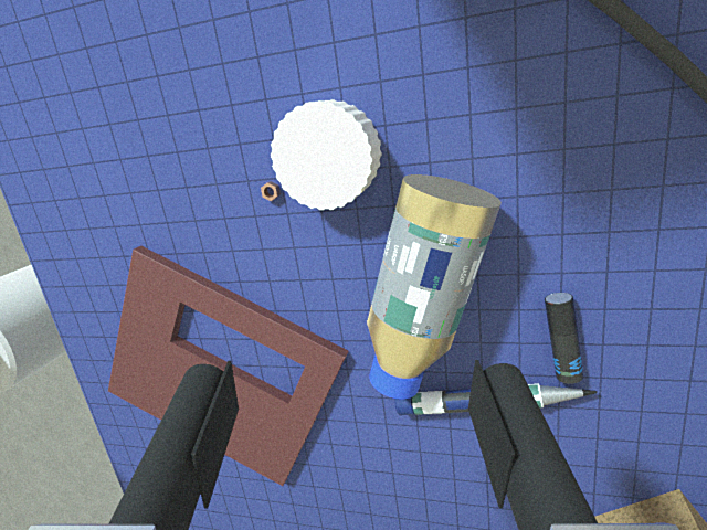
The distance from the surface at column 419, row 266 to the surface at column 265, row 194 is 10.9 centimeters.
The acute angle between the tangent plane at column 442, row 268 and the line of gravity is 74 degrees.
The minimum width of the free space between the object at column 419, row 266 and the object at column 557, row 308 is 4.2 centimeters.
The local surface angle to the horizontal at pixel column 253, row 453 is 0 degrees.
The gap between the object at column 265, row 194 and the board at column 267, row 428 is 7.4 centimeters.
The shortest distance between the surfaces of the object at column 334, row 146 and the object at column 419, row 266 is 1.7 centimeters.
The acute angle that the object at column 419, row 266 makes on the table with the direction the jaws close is 78 degrees.
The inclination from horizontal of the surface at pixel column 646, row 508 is 90 degrees.
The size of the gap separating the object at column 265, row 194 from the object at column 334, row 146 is 1.3 centimeters.
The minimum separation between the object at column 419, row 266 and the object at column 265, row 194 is 7.4 centimeters.
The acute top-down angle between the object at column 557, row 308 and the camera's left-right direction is 74 degrees.
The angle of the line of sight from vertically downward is 26 degrees.
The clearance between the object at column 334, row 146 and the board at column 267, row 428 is 8.9 centimeters.
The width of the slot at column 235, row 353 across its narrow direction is 3.7 centimeters.
